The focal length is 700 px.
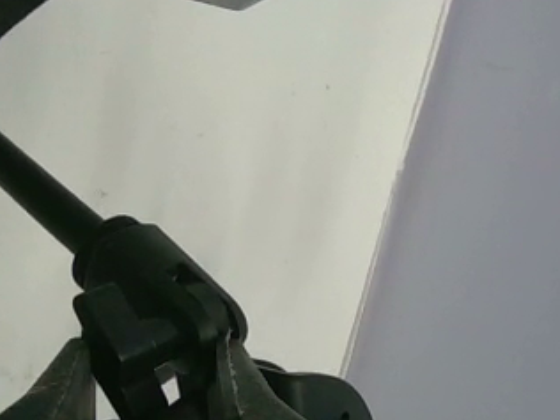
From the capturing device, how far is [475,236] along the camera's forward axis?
69.1cm

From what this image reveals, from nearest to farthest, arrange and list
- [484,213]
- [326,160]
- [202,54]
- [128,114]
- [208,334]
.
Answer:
[208,334], [128,114], [202,54], [326,160], [484,213]

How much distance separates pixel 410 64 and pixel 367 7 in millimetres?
91

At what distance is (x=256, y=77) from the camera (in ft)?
1.78

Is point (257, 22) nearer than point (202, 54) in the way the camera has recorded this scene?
No

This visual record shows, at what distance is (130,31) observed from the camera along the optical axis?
448 millimetres

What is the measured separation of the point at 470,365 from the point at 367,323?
0.12 metres

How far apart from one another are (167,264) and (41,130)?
0.29m

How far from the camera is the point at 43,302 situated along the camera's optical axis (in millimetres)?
447

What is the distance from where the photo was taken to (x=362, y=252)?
28.07 inches

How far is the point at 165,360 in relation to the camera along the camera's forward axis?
0.447ft

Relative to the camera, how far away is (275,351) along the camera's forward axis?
64.9 cm

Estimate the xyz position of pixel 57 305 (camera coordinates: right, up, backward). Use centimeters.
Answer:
(-15.1, -6.5, -45.6)

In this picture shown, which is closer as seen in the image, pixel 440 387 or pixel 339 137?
pixel 339 137

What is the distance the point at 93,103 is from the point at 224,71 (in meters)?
0.11

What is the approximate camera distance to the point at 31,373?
45.3cm

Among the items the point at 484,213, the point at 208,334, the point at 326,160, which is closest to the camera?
the point at 208,334

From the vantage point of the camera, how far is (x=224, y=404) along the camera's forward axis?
0.337 ft

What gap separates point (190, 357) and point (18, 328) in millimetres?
338

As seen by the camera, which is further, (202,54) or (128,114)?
(202,54)

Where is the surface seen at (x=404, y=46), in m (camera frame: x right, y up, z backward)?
(0.113, 0.149, -0.674)

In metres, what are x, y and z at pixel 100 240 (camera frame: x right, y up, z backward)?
(-0.043, -0.007, -0.163)

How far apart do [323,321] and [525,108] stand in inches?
10.62
